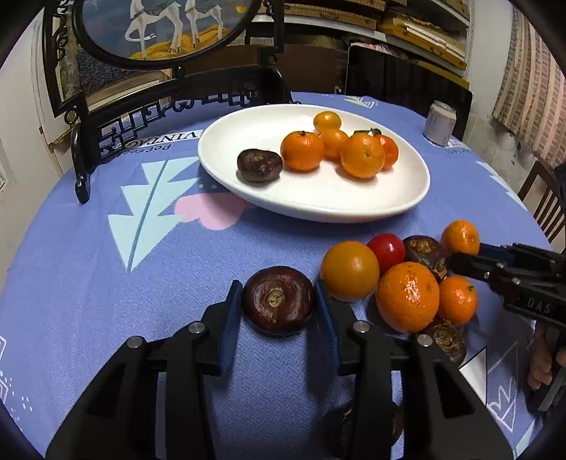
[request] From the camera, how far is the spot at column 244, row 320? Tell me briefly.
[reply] 122 millimeters or so.
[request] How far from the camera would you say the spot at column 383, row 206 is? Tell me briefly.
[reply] Approximately 184 millimeters.
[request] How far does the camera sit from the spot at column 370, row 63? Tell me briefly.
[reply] It's about 1746 millimeters away.
